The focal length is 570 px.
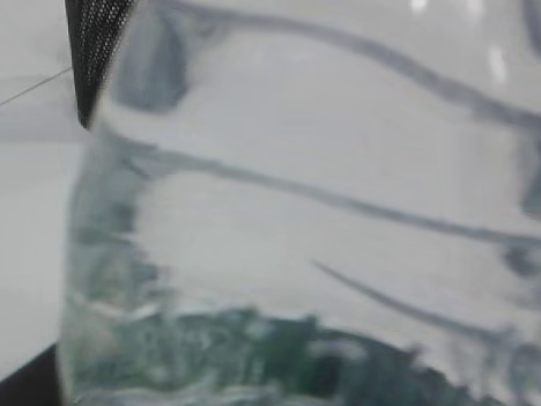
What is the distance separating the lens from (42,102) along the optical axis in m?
0.333

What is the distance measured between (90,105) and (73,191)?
0.199 ft

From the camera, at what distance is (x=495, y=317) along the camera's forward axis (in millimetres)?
227

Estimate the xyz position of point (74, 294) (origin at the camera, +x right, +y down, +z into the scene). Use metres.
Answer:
(-0.072, 0.034, 0.215)

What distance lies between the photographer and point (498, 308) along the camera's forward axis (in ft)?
0.756

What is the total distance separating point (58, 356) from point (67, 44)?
1.195 feet

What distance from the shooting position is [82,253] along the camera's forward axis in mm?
231

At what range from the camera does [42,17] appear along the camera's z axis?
446 mm

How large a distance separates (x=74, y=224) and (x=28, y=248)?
0.021 m

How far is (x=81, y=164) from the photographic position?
28.3 centimetres

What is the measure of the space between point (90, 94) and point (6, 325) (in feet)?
0.454

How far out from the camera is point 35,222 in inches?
9.70

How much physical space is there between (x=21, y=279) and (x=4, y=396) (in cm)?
15.1

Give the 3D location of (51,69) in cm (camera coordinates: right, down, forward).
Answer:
(-14.3, -8.7, 37.1)

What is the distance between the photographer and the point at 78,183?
270mm

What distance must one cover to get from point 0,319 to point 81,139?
0.410ft

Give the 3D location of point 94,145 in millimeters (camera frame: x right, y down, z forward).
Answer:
(-91, -30, 295)

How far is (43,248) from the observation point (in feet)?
0.769
